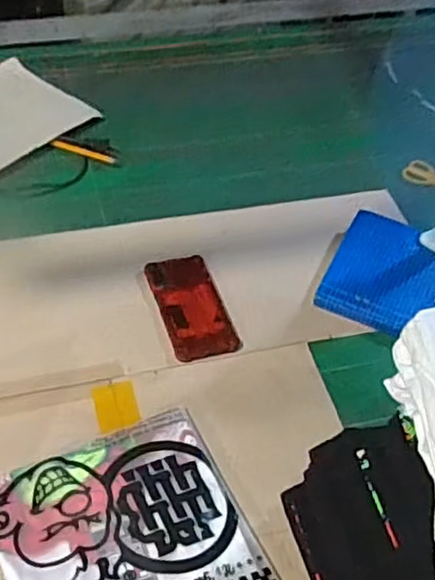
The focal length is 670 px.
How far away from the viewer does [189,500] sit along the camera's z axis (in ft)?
2.140

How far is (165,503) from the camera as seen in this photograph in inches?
25.43

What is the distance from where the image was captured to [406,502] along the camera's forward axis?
1.624 ft

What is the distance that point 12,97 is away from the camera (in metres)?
1.126

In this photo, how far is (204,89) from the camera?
1194mm

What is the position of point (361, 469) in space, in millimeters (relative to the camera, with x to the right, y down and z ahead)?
(117, 148, 532)

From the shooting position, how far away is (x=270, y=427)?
75.0cm

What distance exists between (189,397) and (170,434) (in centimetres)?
6.9

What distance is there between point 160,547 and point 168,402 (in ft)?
0.609

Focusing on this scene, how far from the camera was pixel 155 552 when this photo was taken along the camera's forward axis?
612 mm

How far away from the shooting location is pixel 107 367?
0.787 m

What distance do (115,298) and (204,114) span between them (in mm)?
422

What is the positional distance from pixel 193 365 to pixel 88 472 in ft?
0.626

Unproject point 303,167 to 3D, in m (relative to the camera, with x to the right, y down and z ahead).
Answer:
(0.133, -0.182, 1.106)

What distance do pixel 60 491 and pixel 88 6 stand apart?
1.527m

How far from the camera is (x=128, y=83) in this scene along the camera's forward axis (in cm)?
117.7

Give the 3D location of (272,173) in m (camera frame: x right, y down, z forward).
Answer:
(0.084, -0.168, 1.070)
